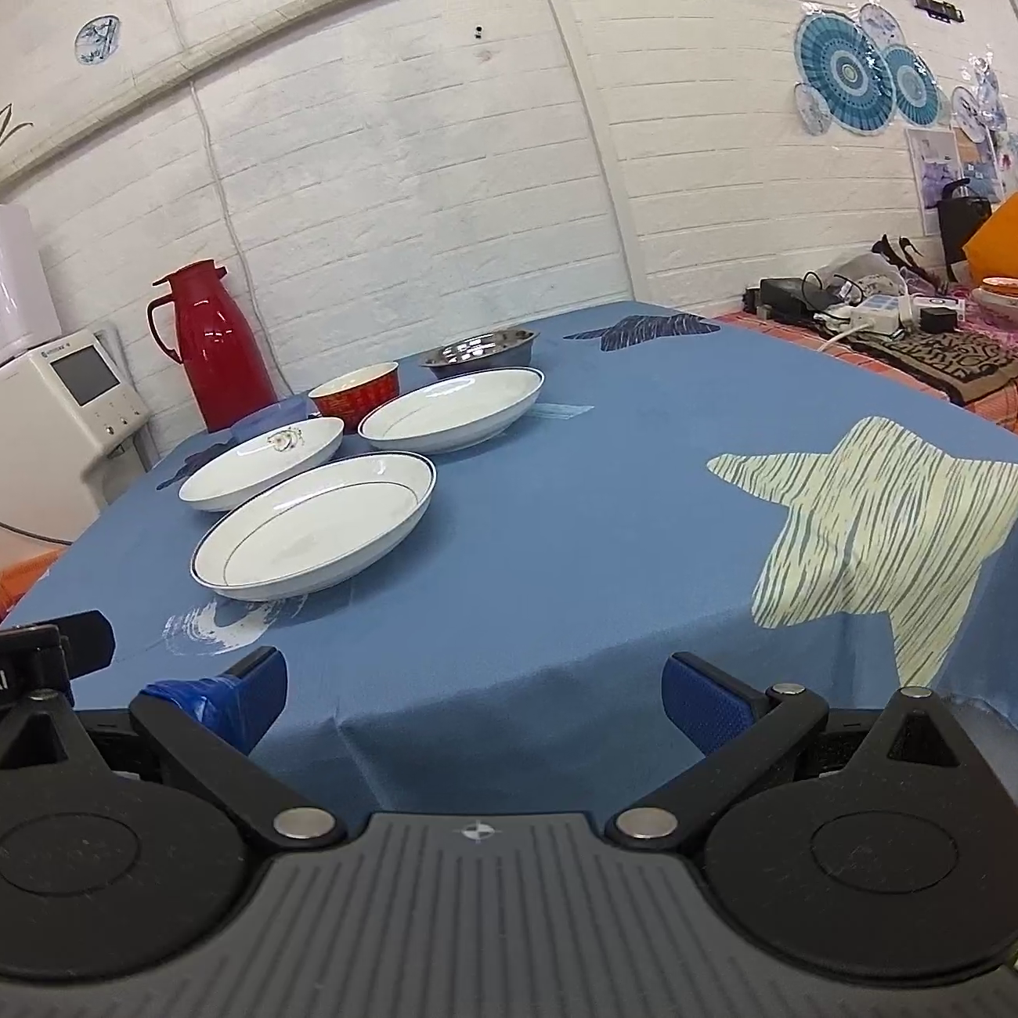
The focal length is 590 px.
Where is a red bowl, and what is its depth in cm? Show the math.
Pixel: (356, 394)
Opposite edges: (323, 415), (398, 375)
Apparent span = √((398 - 323)² + (415 - 375)²) = 85 px
True span ≈ 9.3 cm
Depth = focal length × true span / apparent span = 590 × 9.3 / 85 = 64.6 cm
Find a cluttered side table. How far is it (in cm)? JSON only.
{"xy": [911, 322], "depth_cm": 74.1}
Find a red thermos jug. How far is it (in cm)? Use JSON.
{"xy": [211, 345], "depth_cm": 87.6}
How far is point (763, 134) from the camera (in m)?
0.909
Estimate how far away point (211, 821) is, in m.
0.053
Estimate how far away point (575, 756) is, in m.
0.239
